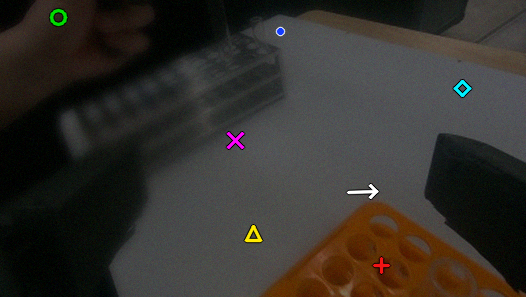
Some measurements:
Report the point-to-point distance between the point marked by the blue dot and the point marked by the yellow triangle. Estimated: 449 mm.
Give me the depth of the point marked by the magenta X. Roughly 355 mm.
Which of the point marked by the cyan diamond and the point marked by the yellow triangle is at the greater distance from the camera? That would be the point marked by the cyan diamond.
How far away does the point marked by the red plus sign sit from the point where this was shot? It's roughly 174 mm from the lens.
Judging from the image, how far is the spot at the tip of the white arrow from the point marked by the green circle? Looks like 322 mm.
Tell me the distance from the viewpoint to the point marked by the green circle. Roughly 242 mm from the viewpoint.
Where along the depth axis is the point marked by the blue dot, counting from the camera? Depth: 576 mm.
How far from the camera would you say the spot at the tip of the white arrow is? Roughly 267 mm.
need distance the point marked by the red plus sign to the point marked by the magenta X It's about 226 mm.
